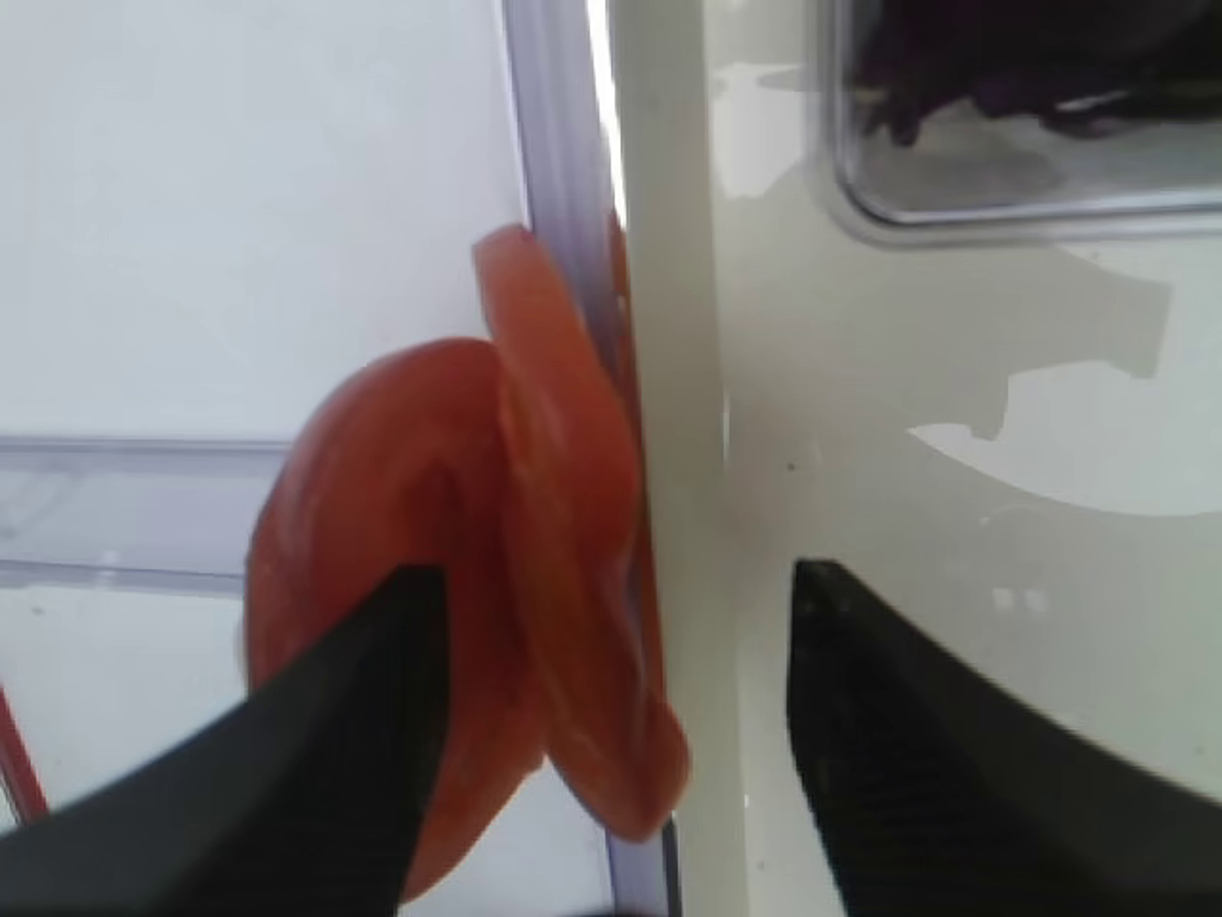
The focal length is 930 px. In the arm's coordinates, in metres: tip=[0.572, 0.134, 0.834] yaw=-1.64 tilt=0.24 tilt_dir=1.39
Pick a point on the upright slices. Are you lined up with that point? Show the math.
Upright slices: at (506, 633)
Where the gripper would land: (621, 630)
Gap right in the picture: about -0.021 m
Gap up in the picture: about -0.012 m
Picture right, in the arm's axes = (cos(yaw), sin(yaw)) = (cos(-1.64), sin(-1.64)) = (-0.069, -0.998)
Picture up, in the arm's axes = (-sin(yaw), cos(yaw)) = (0.998, -0.069)
Move = gap right * picture right + gap up * picture up = -0.021 * (-0.069, -0.998) + (-0.012) * (0.998, -0.069) = (-0.011, 0.022) m
Target = tip + move = (0.572, 0.134) + (-0.011, 0.022) = (0.561, 0.156) m
Distance to move = sqrt((-0.011)^2 + 0.022^2) = 0.025 m
Lined up (within 0.02 m)? 0.025 >= 0.02, so no
